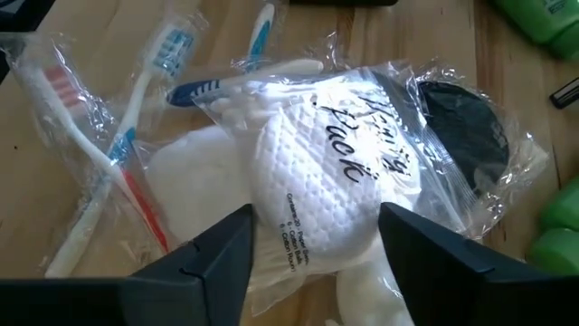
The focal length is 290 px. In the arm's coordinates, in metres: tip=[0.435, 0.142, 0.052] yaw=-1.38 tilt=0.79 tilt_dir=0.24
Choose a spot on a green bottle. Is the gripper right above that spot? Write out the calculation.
Green bottle: at (545, 18)
Going straight down, the gripper lands at: (323, 211)
Offset right in the image ≈ 0.150 m
Offset up in the image ≈ 0.136 m
Image right, in the arm's axes = (cos(yaw), sin(yaw)) = (cos(-1.38), sin(-1.38)) = (0.190, -0.982)
Image up, in the arm's axes = (-sin(yaw), cos(yaw)) = (0.982, 0.190)
Move = offset right × image right + offset up × image up = 0.150 × (0.190, -0.982) + 0.136 × (0.982, 0.190) = (0.162, -0.121) m
New position = tip + move = (0.435, 0.142) + (0.162, -0.121) = (0.597, 0.021) m
Distance to move = √(0.162² + (-0.121)²) = 0.202 m
Lined up (within 0.02 m)? 0.202 ≥ 0.02, so no
